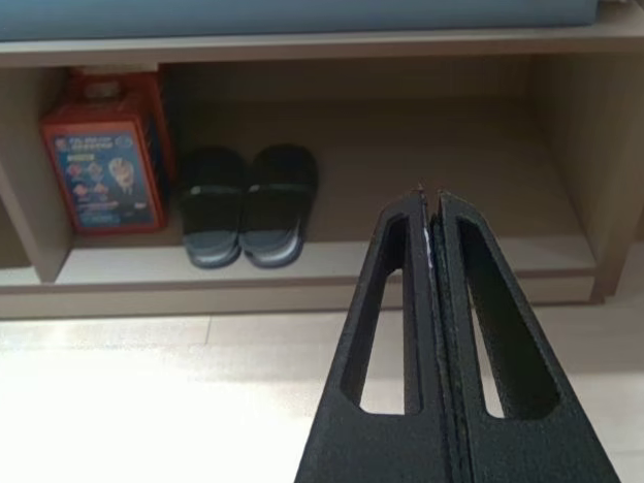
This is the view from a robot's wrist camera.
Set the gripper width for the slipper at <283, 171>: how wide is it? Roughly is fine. 100 mm
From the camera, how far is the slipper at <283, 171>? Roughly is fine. 1092 mm
